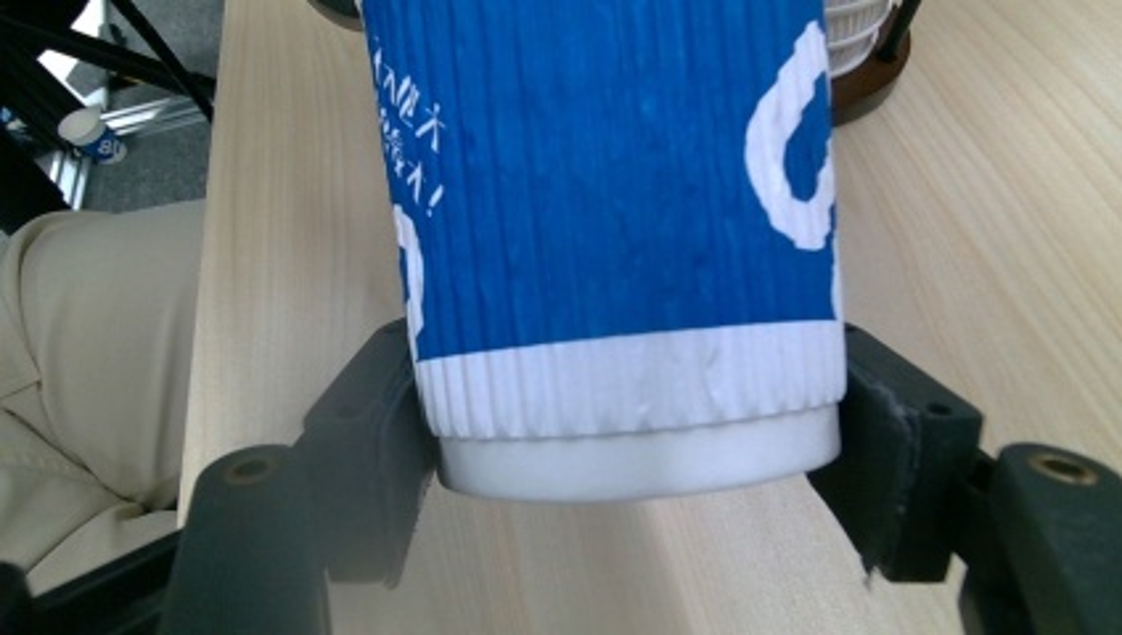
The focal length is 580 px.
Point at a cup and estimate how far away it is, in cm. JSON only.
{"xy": [604, 128], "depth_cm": 6.1}
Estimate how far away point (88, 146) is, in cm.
118.3
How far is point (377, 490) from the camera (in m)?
0.069
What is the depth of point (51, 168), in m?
1.203
